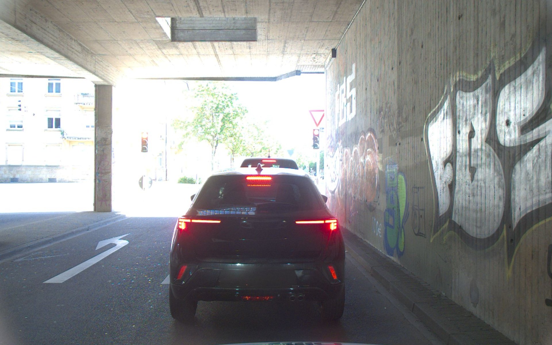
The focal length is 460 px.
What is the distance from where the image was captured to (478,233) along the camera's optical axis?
4761 mm

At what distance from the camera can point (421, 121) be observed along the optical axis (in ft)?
21.2

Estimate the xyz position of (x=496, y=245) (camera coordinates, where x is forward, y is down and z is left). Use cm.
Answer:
(440, 69, -205)

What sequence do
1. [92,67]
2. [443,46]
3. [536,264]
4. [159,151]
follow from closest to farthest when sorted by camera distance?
1. [536,264]
2. [443,46]
3. [92,67]
4. [159,151]

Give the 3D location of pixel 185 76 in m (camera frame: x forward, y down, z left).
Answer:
(17.09, -3.27, 3.50)

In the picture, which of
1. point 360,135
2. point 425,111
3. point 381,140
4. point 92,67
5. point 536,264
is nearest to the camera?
point 536,264

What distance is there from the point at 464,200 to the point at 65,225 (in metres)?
10.00

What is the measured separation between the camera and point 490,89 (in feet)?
14.9

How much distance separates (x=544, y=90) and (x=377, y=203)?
5.37 m

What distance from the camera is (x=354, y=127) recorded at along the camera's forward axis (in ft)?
36.3

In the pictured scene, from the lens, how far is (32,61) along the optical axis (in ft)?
48.2

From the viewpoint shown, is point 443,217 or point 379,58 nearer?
point 443,217

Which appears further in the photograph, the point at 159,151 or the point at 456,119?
the point at 159,151

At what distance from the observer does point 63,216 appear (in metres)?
14.8

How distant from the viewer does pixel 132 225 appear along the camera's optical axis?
12.5m

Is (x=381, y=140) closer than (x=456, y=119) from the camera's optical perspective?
No

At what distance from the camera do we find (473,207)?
16.0 ft

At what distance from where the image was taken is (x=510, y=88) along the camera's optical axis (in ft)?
13.7

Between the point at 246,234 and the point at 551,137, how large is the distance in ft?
8.59

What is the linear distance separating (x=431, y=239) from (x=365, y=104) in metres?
4.42

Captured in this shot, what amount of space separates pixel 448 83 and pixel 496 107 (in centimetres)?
117

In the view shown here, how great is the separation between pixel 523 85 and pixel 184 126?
5333cm

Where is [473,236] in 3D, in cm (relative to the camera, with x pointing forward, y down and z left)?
(482, 66, -201)
